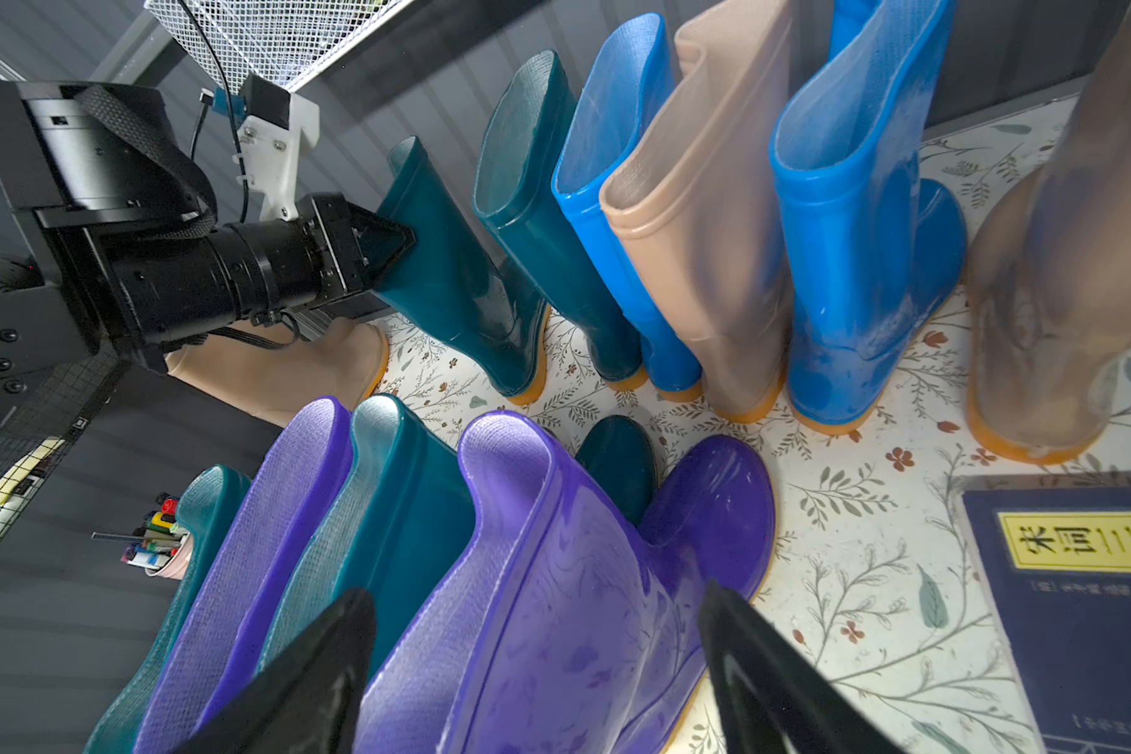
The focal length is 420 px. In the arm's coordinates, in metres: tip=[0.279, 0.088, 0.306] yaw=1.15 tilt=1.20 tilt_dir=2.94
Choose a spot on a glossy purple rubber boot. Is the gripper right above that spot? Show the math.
Glossy purple rubber boot: pixel (547, 653)
Where the gripper would land: (743, 700)
Offset right in the image ≈ -0.032 m
Offset up in the image ≈ 0.001 m
Image right, in the arm's axes = (cos(yaw), sin(yaw)) = (cos(1.15), sin(1.15)) = (0.408, 0.913)
Image up, in the arm's axes = (-sin(yaw), cos(yaw)) = (-0.913, 0.408)
Move = offset right × image right + offset up × image up = -0.032 × (0.408, 0.913) + 0.001 × (-0.913, 0.408) = (-0.014, -0.029) m
Target = tip + move = (0.279, 0.088) + (-0.014, -0.029) = (0.265, 0.059) m
Length of the move = √((-0.014)² + (-0.029)²) = 0.032 m
Lined up (within 0.02 m)? 0.032 ≥ 0.02, so no
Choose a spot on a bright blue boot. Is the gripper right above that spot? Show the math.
Bright blue boot: pixel (874, 229)
Where the gripper would land: (743, 700)
Offset right in the image ≈ 0.124 m
Offset up in the image ≈ 0.141 m
Image right, in the arm's axes = (cos(yaw), sin(yaw)) = (cos(1.15), sin(1.15)) = (0.408, 0.913)
Image up, in the arm's axes = (-sin(yaw), cos(yaw)) = (-0.913, 0.408)
Move = offset right × image right + offset up × image up = 0.124 × (0.408, 0.913) + 0.141 × (-0.913, 0.408) = (-0.078, 0.171) m
Target = tip + move = (0.279, 0.088) + (-0.078, 0.171) = (0.201, 0.259) m
Length of the move = √((-0.078)² + 0.171²) = 0.188 m
Lined up (within 0.02 m)? 0.188 ≥ 0.02, so no
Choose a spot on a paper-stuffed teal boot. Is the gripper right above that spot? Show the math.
Paper-stuffed teal boot: pixel (476, 305)
Where the gripper would land: (743, 700)
Offset right in the image ≈ -0.157 m
Offset up in the image ≈ 0.301 m
Image right, in the arm's axes = (cos(yaw), sin(yaw)) = (cos(1.15), sin(1.15)) = (0.408, 0.913)
Image up, in the arm's axes = (-sin(yaw), cos(yaw)) = (-0.913, 0.408)
Move = offset right × image right + offset up × image up = -0.157 × (0.408, 0.913) + 0.301 × (-0.913, 0.408) = (-0.339, -0.021) m
Target = tip + move = (0.279, 0.088) + (-0.339, -0.021) = (-0.060, 0.067) m
Length of the move = √((-0.339)² + (-0.021)²) = 0.340 m
Lined up (within 0.02 m)? 0.340 ≥ 0.02, so no
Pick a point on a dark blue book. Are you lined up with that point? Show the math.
Dark blue book: pixel (1042, 570)
Where the gripper would land: (743, 700)
Offset right in the image ≈ 0.185 m
Offset up in the image ≈ 0.055 m
Image right, in the arm's axes = (cos(yaw), sin(yaw)) = (cos(1.15), sin(1.15)) = (0.408, 0.913)
Image up, in the arm's axes = (-sin(yaw), cos(yaw)) = (-0.913, 0.408)
Move = offset right × image right + offset up × image up = 0.185 × (0.408, 0.913) + 0.055 × (-0.913, 0.408) = (0.025, 0.191) m
Target = tip + move = (0.279, 0.088) + (0.025, 0.191) = (0.304, 0.279) m
Length of the move = √(0.025² + 0.191²) = 0.193 m
Lined up (within 0.02 m)? 0.193 ≥ 0.02, so no
